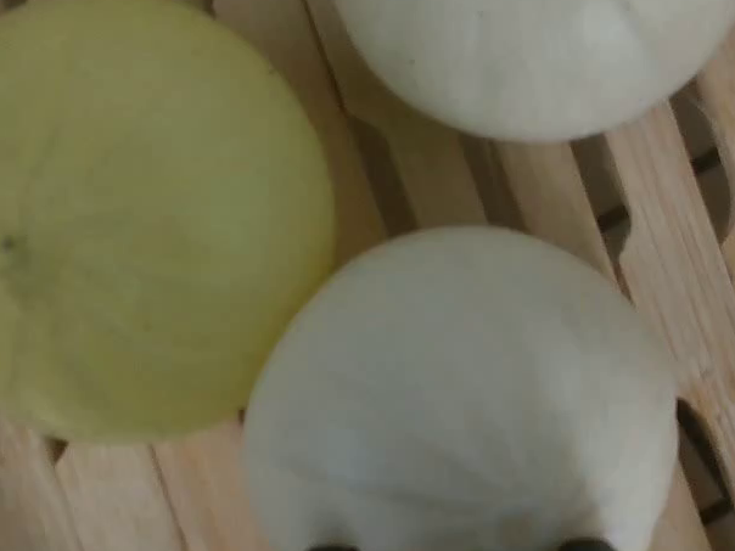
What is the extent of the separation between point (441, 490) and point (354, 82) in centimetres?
7.2

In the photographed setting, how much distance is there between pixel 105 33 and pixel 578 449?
0.074 metres

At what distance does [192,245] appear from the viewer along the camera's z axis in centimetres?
12.9

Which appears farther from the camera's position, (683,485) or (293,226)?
(683,485)

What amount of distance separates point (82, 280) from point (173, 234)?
0.039ft

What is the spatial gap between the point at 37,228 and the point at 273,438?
0.037 m

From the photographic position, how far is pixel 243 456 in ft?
0.421

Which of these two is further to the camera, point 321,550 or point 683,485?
point 683,485

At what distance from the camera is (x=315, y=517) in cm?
11.7

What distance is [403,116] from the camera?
16.2 cm

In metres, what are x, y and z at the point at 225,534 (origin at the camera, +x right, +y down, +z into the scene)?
(-0.021, 0.039, 0.163)

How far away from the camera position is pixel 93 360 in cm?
13.1

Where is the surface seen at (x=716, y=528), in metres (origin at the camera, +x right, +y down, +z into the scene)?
(0.050, 0.037, 0.156)

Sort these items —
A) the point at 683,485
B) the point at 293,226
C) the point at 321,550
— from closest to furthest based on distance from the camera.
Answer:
the point at 321,550 < the point at 293,226 < the point at 683,485

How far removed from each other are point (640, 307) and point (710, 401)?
17mm

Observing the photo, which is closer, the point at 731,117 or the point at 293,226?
the point at 293,226

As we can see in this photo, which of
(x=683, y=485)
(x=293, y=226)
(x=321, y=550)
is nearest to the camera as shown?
(x=321, y=550)

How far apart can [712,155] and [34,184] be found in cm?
9.2

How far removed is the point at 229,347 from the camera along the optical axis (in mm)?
131

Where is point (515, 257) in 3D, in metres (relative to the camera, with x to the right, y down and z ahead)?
(0.017, -0.002, 0.126)

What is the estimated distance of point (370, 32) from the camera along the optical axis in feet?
0.457

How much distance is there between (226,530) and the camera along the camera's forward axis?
0.535 feet

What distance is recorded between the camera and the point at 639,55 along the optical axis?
5.11 inches
